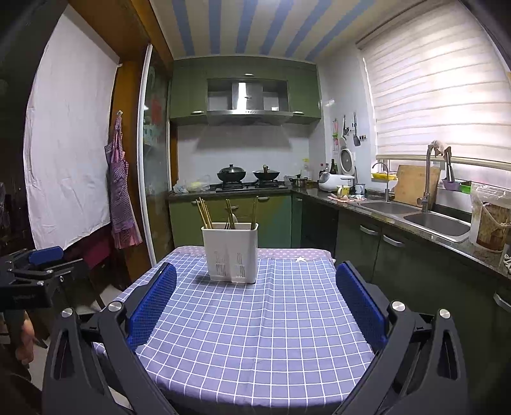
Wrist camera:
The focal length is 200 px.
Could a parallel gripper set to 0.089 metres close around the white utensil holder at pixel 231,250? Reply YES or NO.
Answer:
NO
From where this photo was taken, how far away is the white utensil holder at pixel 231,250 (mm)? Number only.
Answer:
497
